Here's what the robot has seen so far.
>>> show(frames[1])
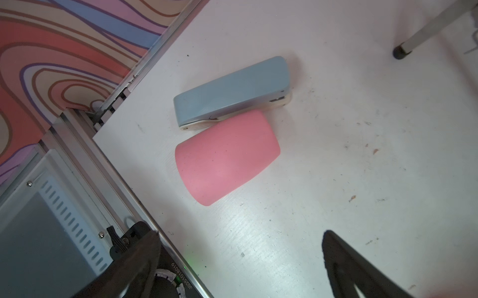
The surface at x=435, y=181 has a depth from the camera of 0.206m.
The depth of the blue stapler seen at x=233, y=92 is 0.183m.
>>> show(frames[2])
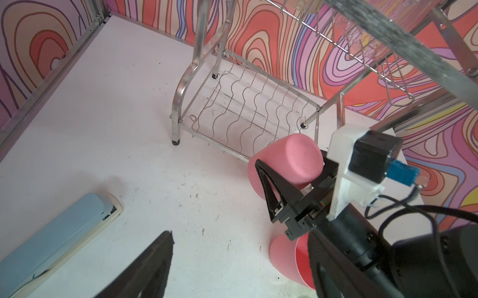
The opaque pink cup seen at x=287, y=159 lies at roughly 0.207m from the camera.
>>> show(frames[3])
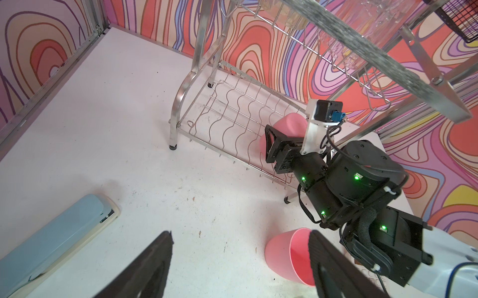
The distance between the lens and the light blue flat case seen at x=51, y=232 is 0.208m.
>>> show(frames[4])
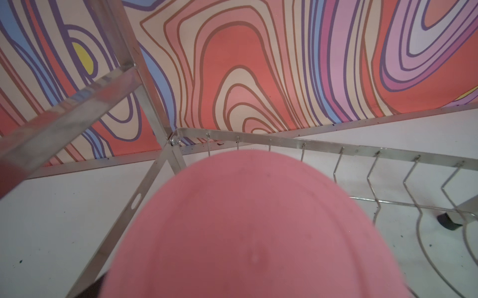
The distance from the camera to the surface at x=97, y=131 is 0.254m.
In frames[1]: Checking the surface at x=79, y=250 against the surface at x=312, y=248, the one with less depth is the surface at x=312, y=248.
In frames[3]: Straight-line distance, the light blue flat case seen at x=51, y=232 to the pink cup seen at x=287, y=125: 0.384m.
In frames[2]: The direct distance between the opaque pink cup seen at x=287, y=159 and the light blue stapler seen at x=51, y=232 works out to 0.303m.
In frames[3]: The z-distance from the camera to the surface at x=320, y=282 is 0.082m.
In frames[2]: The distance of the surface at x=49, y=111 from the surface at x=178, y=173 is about 0.257m.
